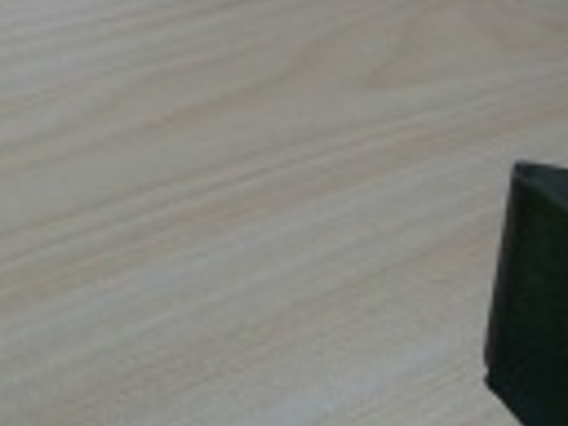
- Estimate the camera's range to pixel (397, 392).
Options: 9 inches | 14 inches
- 9 inches
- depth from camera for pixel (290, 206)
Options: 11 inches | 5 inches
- 11 inches
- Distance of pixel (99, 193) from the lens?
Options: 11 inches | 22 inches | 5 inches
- 11 inches
